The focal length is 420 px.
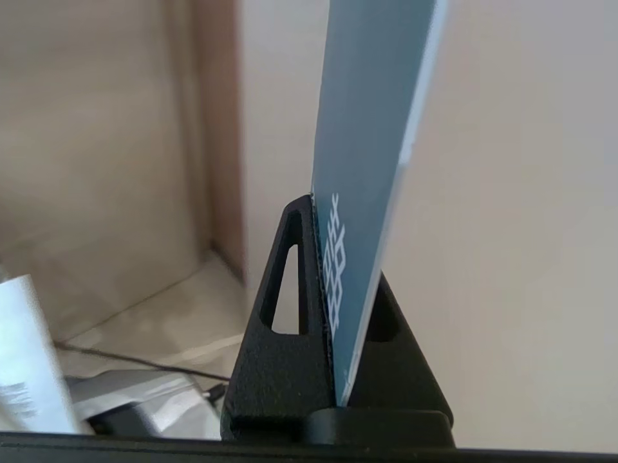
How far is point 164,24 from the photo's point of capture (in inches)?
29.75

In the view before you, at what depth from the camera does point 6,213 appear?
28.20 inches

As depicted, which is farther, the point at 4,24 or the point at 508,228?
the point at 4,24

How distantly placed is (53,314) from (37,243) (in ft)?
0.693

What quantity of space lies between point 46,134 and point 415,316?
2.250 feet

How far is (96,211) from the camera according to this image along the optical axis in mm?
853

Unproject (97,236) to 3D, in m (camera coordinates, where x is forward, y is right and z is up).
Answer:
(0.889, -0.476, -0.011)

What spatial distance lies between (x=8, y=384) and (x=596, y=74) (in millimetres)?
422

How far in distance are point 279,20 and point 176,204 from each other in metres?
0.652

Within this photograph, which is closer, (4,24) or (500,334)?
(500,334)

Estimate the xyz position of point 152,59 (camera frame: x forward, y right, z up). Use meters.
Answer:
(0.767, -0.300, 0.330)

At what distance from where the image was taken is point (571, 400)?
0.439 meters

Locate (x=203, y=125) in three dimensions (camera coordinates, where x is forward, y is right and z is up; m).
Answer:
(0.950, -0.250, 0.248)

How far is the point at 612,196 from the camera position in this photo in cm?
31.6

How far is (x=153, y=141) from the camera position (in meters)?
0.866

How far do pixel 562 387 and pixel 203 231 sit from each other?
3.006ft

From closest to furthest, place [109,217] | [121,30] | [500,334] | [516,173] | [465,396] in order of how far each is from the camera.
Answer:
1. [516,173]
2. [500,334]
3. [465,396]
4. [121,30]
5. [109,217]

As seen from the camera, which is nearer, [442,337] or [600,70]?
[600,70]

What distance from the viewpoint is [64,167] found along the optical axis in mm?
752

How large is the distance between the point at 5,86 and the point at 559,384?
0.855 m

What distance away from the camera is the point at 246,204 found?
0.722 meters

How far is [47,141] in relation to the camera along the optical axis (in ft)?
2.319

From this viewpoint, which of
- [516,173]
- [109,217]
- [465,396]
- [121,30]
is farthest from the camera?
[109,217]
